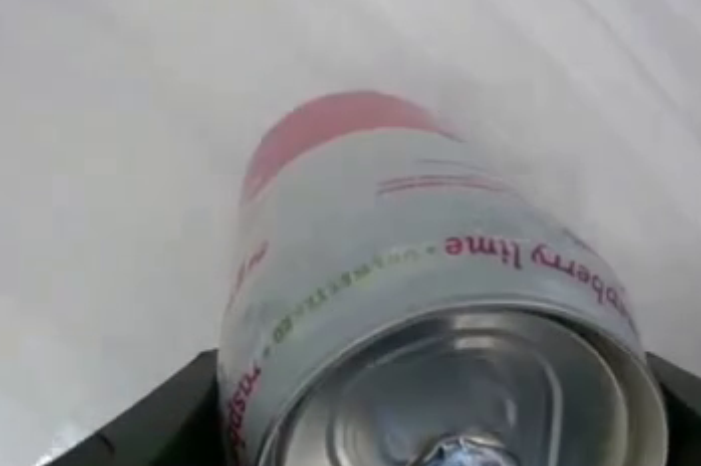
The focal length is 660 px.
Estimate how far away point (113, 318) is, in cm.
23.9
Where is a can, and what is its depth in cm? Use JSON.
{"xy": [442, 406], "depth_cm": 8.4}
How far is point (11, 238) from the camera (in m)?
0.23
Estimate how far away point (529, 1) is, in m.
0.20
